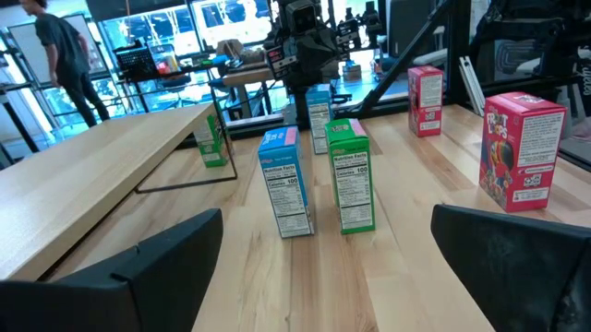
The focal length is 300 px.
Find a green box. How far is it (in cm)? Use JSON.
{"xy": [347, 141], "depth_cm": 32.5}
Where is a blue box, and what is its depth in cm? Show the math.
Pixel: (280, 148)
Endpoints: (267, 187), (305, 179)
Apparent size = √((305 − 267)² + (187 − 179)²) = 39 px
Actual size ≈ 4.8 cm
Depth = focal length × actual size ÷ apparent size = 300 × 4.8 ÷ 39 = 36.9 cm
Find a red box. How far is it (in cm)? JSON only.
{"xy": [524, 119], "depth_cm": 31.0}
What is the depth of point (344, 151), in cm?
32.8
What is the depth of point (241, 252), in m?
0.391
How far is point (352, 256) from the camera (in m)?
0.349
